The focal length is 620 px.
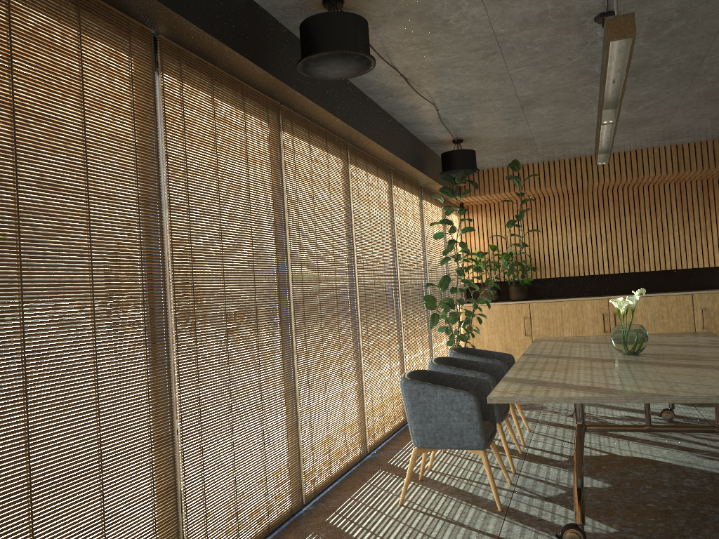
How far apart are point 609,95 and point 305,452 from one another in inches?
136

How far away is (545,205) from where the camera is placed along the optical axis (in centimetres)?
1122

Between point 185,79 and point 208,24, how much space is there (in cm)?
36

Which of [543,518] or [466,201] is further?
[466,201]

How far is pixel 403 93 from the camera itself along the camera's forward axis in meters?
6.05

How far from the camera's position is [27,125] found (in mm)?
2540

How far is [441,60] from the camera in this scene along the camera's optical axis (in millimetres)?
5240

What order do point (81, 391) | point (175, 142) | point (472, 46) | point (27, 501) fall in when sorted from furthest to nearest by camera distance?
point (472, 46), point (175, 142), point (81, 391), point (27, 501)

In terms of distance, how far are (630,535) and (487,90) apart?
162 inches

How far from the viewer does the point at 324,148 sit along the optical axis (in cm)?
555

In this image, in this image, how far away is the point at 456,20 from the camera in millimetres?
4460

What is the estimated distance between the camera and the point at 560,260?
10920 mm

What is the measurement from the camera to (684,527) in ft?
12.7

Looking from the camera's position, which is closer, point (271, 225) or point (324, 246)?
point (271, 225)

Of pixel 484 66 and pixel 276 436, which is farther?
pixel 484 66

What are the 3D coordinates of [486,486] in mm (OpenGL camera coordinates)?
(1002, -1713, -4924)

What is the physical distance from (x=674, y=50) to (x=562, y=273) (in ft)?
19.5

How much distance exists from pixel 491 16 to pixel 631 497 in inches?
141

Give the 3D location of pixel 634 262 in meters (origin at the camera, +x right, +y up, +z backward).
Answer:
(4.66, 0.13, -10.56)

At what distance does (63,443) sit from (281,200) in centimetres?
250

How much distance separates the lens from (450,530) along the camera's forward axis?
4074mm

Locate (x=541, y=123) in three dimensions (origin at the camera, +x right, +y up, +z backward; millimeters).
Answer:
(2203, 1769, -7559)

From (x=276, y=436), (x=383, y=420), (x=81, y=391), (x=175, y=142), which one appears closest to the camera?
(x=81, y=391)
